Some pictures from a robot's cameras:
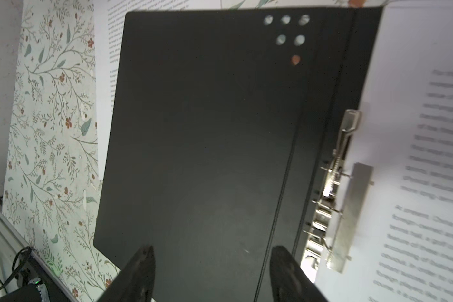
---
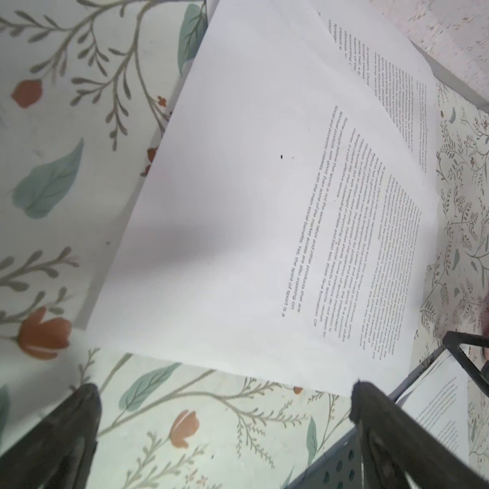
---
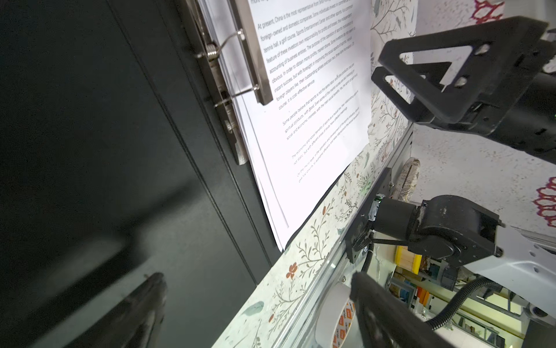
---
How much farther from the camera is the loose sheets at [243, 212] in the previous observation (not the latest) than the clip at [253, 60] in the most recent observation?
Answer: 4.4 centimetres
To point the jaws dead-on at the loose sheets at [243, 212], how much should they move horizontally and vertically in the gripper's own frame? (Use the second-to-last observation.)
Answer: right by 0.8 centimetres, up by 3.6 centimetres
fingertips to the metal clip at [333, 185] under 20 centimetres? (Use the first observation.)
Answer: yes
